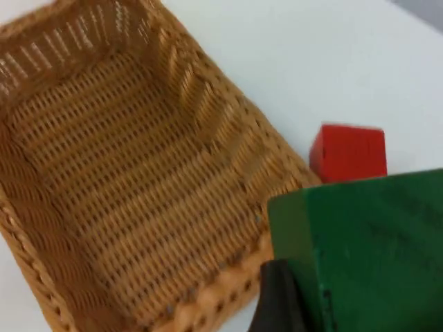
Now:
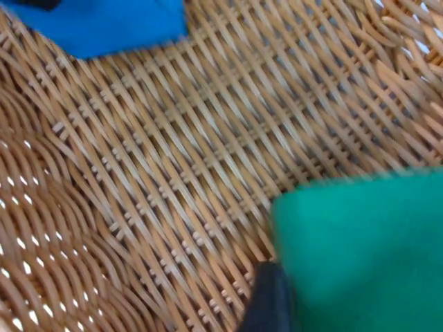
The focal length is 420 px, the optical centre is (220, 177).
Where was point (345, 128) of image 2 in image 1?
[186, 178]
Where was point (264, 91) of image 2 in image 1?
[150, 162]
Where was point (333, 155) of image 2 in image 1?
[180, 189]
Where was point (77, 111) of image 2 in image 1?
[57, 170]
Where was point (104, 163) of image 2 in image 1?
[70, 195]
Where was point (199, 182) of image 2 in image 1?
[116, 203]
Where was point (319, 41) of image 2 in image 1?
[176, 140]
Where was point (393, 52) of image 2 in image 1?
[207, 146]
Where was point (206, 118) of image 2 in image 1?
[122, 174]
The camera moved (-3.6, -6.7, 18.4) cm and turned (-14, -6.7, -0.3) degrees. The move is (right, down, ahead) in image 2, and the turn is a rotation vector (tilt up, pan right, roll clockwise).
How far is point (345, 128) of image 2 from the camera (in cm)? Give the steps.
In image 1: (186, 178)
Lens distortion: small
Without the rotation = (186, 178) rotated by (14, 6.7, 0.3) degrees = (235, 73)
Shift in x = 235 - 345 = -110 px
Pixels from centre = 235 - 220 = 15 px
Depth = (focal length * move right - pixels from centre * move ahead) / shift = (420 * (-3.6) - 15 * 18.4) / (-110) = (-1512 - 276) / (-110) = -1788 / (-110) = 16.3 cm
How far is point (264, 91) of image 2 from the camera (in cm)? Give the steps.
In image 1: (150, 162)
Lens distortion: small
Without the rotation = (150, 162) rotated by (14, 6.7, 0.3) degrees = (199, 57)
Shift in x = 199 - 264 = -65 px
Pixels from centre = 199 - 220 = -21 px
Depth = (focal length * move right - pixels from centre * move ahead) / shift = (420 * (-3.6) - (-21) * 18.4) / (-65) = (-1512 - (-386.4)) / (-65) = -1125.6 / (-65) = 17.3 cm
